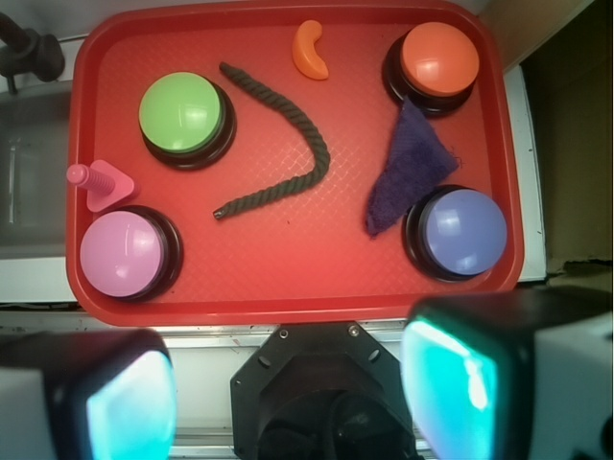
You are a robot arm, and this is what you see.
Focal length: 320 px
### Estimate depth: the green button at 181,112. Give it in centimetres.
26 cm

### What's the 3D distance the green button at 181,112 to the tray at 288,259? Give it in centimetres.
15 cm

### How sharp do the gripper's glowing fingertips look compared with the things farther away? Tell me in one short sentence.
The glowing fingertips are blurry, while the things farther away look fairly sharp.

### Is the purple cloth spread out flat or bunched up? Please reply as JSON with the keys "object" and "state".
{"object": "purple cloth", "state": "bunched up"}

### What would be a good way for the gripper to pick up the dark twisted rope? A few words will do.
Pinch across its thickness

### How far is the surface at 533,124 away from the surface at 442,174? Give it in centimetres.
14 cm

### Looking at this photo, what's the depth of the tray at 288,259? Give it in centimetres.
29 cm

